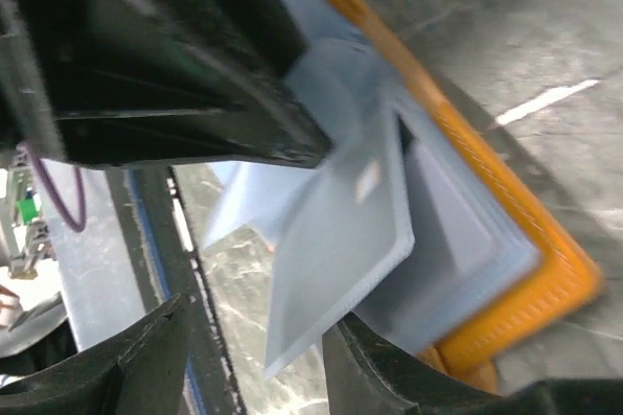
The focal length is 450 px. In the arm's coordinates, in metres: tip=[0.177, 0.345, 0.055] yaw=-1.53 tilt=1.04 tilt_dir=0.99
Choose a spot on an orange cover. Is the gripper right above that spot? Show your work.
Orange cover: pixel (563, 282)
Spot straight below the gripper: (285, 295)
Gap right in the picture ≈ 0.075 m
Gap up in the picture ≈ 0.027 m
Picture right, in the arm's axes = (cos(yaw), sin(yaw)) = (cos(-1.53), sin(-1.53)) = (0.041, -0.999)
Picture up, in the arm's axes = (-sin(yaw), cos(yaw)) = (0.999, 0.041)
Move = gap right · picture right + gap up · picture up = 0.075 · (0.041, -0.999) + 0.027 · (0.999, 0.041) = (0.030, -0.074) m
Goal = tip + move = (0.177, 0.345) + (0.030, -0.074) = (0.207, 0.271) m
Distance to move = √(0.030² + (-0.074)²) = 0.080 m
Lined up (within 0.02 m)? 0.080 ≥ 0.02, so no
